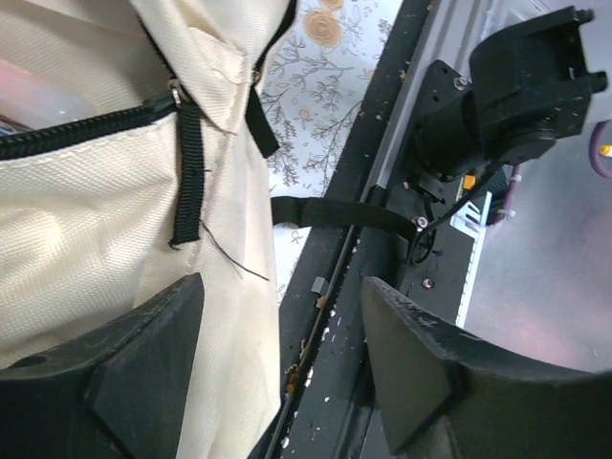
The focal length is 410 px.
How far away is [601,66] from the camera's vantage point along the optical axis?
26.3cm

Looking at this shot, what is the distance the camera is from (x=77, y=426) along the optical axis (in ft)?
0.199

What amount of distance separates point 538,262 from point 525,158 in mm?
173

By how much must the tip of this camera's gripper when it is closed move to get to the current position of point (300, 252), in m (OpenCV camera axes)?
(0.005, -0.002, 0.181)

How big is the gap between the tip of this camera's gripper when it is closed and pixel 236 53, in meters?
0.087

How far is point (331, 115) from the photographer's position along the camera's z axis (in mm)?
372

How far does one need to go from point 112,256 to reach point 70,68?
7.2 centimetres

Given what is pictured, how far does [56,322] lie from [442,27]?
0.485 m

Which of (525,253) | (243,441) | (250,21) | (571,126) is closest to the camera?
(250,21)

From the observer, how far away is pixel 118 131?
0.116 m

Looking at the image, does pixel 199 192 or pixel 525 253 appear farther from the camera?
pixel 525 253

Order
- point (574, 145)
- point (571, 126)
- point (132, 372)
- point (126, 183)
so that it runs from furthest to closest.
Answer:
1. point (574, 145)
2. point (571, 126)
3. point (126, 183)
4. point (132, 372)

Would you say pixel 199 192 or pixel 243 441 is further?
pixel 243 441

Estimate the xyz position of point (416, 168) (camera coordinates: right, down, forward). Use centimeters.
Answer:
(10.2, -5.6, 38.8)

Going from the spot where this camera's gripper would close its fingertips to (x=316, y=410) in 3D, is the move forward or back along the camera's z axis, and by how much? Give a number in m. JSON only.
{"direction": "forward", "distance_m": 0.155}

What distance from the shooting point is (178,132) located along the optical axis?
0.440 feet

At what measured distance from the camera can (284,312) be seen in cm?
31.2

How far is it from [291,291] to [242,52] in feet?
0.663

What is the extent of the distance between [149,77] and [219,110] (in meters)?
0.029

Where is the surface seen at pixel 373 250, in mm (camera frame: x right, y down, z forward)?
(58, 18, 359)

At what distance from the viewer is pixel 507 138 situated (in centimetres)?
30.1

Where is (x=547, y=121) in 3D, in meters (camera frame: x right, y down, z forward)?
(0.163, -0.073, 0.285)

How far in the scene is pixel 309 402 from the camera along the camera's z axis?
0.303 m

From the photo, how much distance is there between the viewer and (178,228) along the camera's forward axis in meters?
0.137

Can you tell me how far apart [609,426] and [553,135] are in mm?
295

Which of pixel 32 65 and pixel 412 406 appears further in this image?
pixel 32 65

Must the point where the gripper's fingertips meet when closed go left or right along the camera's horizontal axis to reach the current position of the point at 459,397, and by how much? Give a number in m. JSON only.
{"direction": "right", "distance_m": 0.034}
